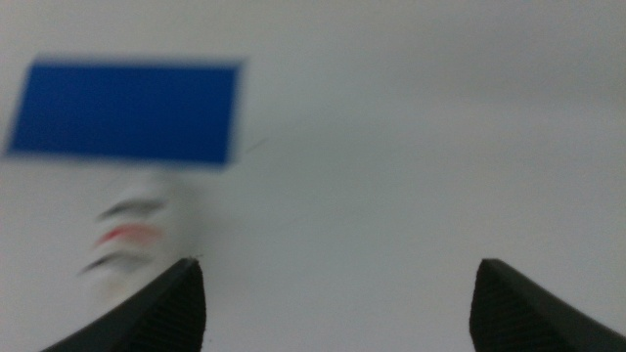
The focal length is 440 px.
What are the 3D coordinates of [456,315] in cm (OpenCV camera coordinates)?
(9.7, 8.9, 28.7)

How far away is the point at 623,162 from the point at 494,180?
0.085 meters

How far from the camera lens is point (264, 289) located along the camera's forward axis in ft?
1.008

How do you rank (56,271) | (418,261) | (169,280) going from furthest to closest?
(56,271)
(418,261)
(169,280)

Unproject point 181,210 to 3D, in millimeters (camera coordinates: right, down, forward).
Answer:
(-93, 24, 328)

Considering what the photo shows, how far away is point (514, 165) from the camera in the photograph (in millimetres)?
309

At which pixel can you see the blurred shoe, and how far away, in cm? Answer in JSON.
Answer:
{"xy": [132, 235], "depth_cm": 28.7}

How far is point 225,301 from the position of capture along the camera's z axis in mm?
309

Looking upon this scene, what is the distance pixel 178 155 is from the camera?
1.139ft

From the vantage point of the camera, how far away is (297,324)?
0.978ft

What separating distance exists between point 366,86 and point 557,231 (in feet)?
0.551

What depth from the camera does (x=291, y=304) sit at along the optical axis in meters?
0.302

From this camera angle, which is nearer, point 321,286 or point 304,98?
point 321,286

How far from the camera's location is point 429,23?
358 mm

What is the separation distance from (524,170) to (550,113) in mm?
48

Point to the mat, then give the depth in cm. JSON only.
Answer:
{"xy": [123, 110], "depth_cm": 36.8}

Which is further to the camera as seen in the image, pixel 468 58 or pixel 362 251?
pixel 468 58

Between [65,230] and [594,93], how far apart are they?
405mm

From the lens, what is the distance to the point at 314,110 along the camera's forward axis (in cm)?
34.4
